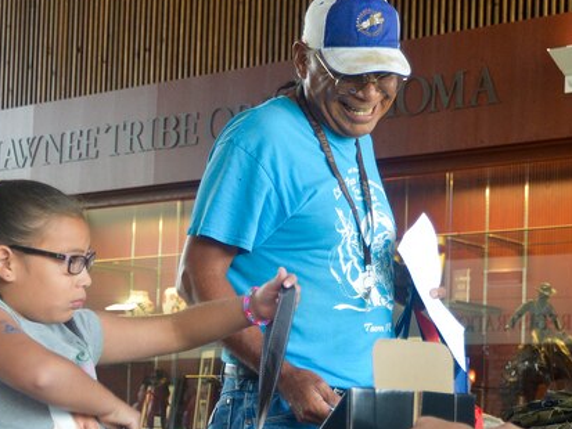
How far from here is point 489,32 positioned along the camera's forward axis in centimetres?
698

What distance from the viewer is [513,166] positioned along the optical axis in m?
6.96

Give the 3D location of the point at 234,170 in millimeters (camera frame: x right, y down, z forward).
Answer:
(-102, -87, 2673)

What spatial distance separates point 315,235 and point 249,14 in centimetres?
574

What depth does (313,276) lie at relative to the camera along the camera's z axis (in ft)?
8.71

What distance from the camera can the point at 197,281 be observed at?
2.73m

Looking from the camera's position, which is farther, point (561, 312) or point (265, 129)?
point (561, 312)

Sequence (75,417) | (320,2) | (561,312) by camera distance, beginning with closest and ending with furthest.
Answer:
1. (75,417)
2. (320,2)
3. (561,312)

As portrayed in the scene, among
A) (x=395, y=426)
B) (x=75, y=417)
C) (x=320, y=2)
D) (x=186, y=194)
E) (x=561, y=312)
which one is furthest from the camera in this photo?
(x=186, y=194)

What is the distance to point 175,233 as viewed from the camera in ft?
28.4

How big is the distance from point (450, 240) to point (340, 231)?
4564 mm

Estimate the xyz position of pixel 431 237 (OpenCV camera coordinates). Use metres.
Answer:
(0.25, 0.04, 2.22)

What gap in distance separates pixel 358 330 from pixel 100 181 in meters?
6.41

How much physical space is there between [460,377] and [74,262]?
30.5 inches

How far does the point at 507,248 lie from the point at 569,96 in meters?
0.89

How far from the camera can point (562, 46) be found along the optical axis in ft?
21.6

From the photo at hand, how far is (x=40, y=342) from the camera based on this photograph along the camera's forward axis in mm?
2452

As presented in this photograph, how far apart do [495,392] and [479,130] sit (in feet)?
4.55

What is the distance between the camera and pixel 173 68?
8.63 m

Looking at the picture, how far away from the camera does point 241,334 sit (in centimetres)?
250

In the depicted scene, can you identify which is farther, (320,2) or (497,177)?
(497,177)

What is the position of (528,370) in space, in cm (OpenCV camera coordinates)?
(126, 81, 670)

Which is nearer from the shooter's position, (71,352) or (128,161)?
(71,352)
